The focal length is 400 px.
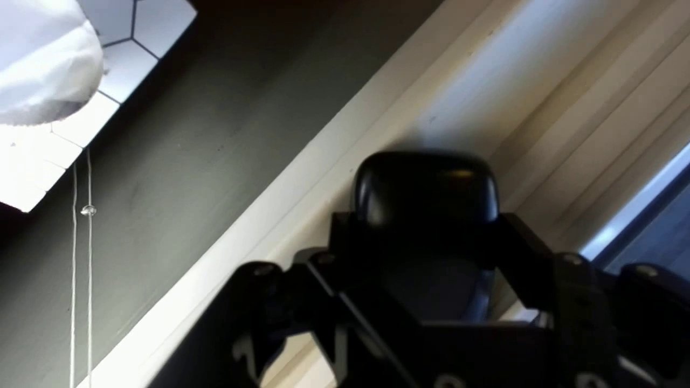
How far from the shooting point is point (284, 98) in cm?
32.4

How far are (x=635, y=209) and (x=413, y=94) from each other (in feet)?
0.39

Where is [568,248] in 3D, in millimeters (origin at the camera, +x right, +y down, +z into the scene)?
(104, 25, 186)

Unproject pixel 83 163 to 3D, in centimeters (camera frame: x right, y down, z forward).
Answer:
(-25.2, -3.0, 37.8)

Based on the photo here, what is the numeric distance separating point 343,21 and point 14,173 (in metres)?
0.25

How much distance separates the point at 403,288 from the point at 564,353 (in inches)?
3.15

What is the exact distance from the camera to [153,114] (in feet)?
1.20

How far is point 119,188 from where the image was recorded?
0.36 metres

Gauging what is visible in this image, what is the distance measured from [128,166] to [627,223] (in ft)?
1.24

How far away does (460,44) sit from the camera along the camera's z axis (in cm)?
18.9

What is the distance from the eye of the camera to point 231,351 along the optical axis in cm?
8.5

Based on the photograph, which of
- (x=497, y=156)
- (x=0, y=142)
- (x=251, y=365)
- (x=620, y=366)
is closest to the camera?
(x=620, y=366)

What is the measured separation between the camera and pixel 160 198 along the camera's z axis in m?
0.34

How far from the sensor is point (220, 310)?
98 mm

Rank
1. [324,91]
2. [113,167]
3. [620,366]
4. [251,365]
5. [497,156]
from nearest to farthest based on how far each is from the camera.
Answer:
[620,366]
[251,365]
[497,156]
[324,91]
[113,167]

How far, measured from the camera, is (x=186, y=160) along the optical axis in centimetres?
34.1

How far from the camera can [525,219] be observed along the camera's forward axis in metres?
0.20

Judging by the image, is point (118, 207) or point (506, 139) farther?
point (118, 207)

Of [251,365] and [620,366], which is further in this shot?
[251,365]

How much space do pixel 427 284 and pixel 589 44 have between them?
0.16 metres

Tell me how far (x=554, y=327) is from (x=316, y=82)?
0.27 metres

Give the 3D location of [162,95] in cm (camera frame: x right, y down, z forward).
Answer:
(-17.2, -9.3, 36.7)

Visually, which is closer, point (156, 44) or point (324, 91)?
point (156, 44)
